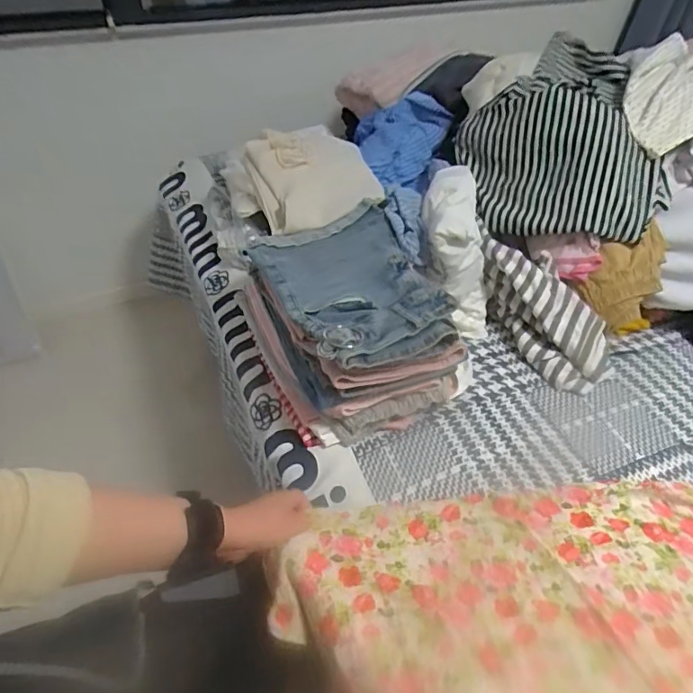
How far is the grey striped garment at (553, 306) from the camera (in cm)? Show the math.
Edges: (482, 247), (612, 373)
Physical size ≈ 28.7 cm
Size in the image = √((612 − 482)² + (373 − 247)²) = 181 px
Focal length ≈ 520 px
Depth = focal length × physical size / size in the image = 520 × 28.7 / 181 = 82.5 cm
